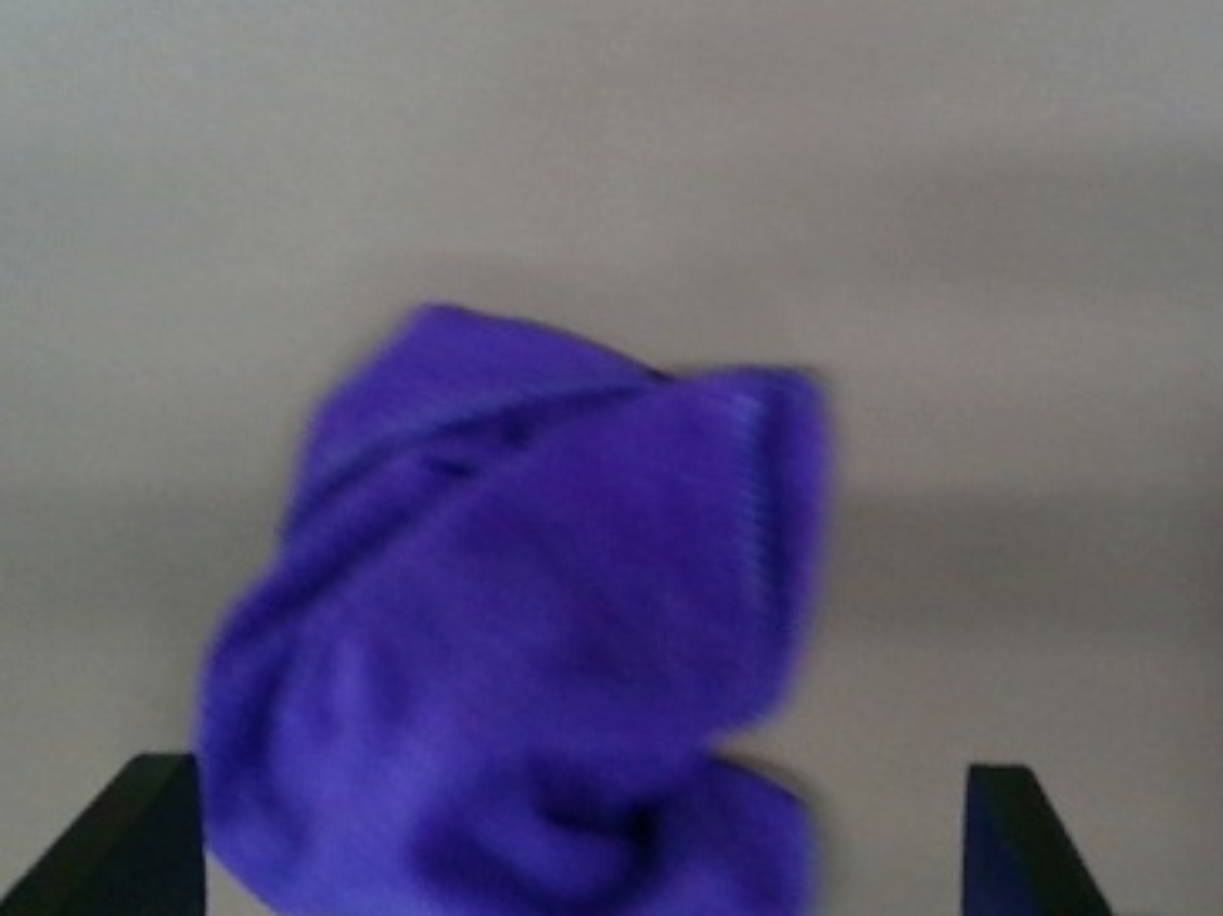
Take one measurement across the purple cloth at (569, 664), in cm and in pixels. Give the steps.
True span ≈ 12.4 cm
Edges: (239, 602), (776, 703)
Span in pixels = √((776 − 239)² + (703 − 602)²) = 546 px
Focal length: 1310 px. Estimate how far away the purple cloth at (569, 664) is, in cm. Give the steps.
Depth = focal length × true span ÷ span in pixels = 1310 × 12.4 ÷ 546 = 29.8 cm
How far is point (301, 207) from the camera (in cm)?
29.3
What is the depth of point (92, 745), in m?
0.32
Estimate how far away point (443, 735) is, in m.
0.26
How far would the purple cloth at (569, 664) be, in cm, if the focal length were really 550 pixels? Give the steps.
Depth = focal length × true span ÷ span in pixels = 550 × 12.4 ÷ 546 = 12.5 cm
